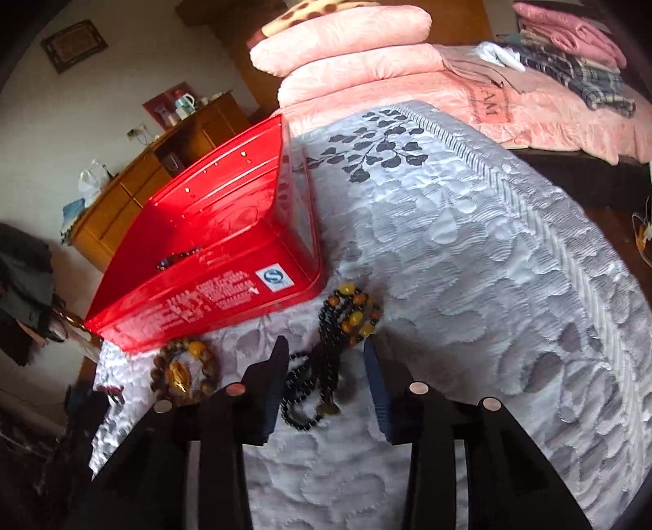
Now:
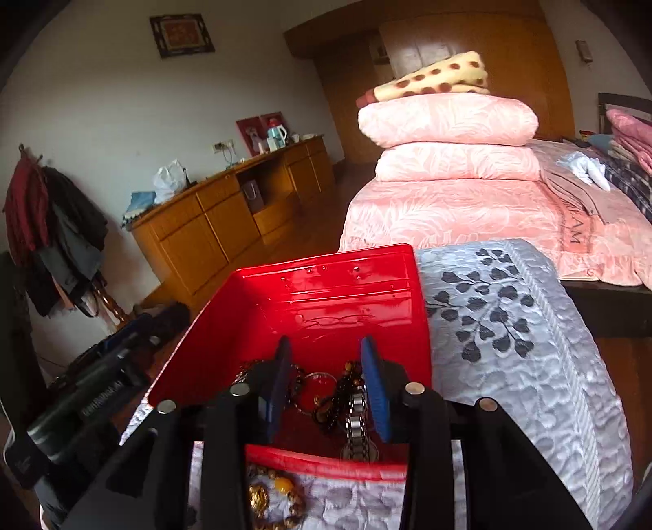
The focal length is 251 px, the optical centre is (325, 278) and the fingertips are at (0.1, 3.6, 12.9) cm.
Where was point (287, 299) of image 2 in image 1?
[197, 208]
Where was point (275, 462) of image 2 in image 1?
[190, 331]
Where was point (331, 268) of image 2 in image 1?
[223, 161]
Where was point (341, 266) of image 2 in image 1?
[230, 156]
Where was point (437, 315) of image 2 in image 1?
[323, 163]
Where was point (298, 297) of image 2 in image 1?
[206, 202]
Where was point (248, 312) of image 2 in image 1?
[167, 233]
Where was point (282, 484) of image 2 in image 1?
[193, 348]
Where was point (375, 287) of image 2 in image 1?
[267, 164]
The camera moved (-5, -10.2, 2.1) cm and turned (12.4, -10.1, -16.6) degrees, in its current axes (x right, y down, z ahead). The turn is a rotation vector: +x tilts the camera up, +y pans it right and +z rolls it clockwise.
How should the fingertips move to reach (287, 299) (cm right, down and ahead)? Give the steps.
Same point in image 1: (197, 208)
Lens distortion: too large to triangulate
Estimated depth ≈ 35.6 cm
Right of the camera ≈ -5.5 cm
Down from the camera ≈ 3.1 cm
From the fingertips = (right, down, depth) − fingertips = (-5.5, 3.1, 35.6) − (0.1, 3.6, 12.9) = (-5.6, -0.5, 22.7) cm
Between the fingers? no
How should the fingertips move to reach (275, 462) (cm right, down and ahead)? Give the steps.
Same point in image 1: (190, 331)
Lens distortion: too large to triangulate
Estimated depth ≈ 15.0 cm
Right of the camera ≈ -3.8 cm
Down from the camera ≈ 14.1 cm
From the fingertips = (right, down, depth) − fingertips = (-3.8, 14.1, 15.0) − (0.1, 3.6, 12.9) = (-3.9, 10.5, 2.1) cm
Between the fingers? no
